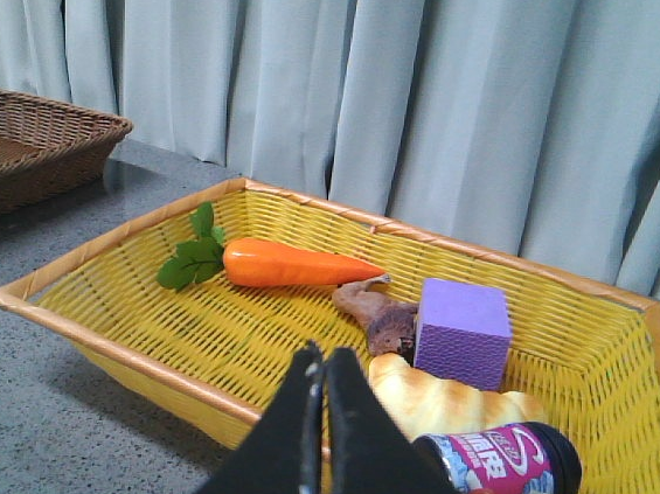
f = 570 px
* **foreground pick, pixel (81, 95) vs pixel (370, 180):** Pixel (370, 180).
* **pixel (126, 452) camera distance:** 34 centimeters.
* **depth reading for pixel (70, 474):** 32 centimeters.
